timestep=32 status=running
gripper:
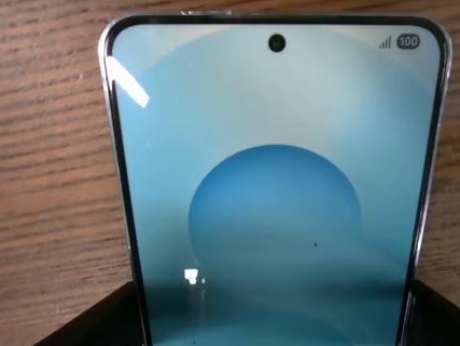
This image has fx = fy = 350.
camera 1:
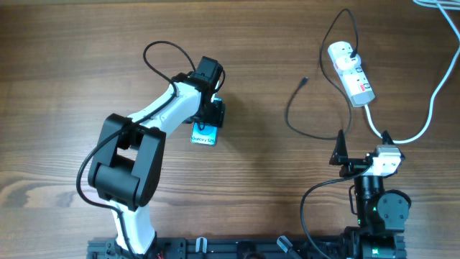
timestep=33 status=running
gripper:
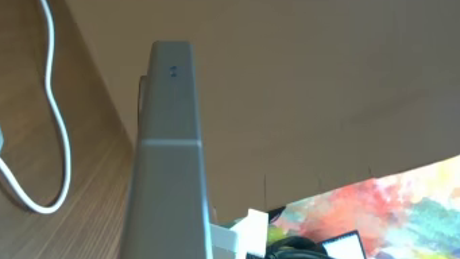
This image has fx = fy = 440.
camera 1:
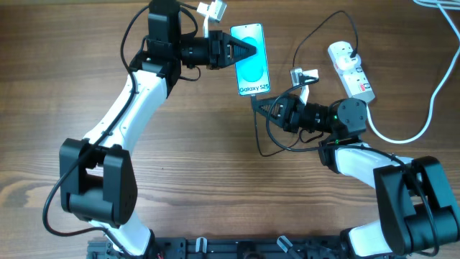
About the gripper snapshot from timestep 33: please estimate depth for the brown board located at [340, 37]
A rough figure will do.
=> Roughly 82 cm
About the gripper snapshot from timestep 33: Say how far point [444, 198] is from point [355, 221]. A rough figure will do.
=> Roughly 48 cm
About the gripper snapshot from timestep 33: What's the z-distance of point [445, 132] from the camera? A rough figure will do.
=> Roughly 89 cm
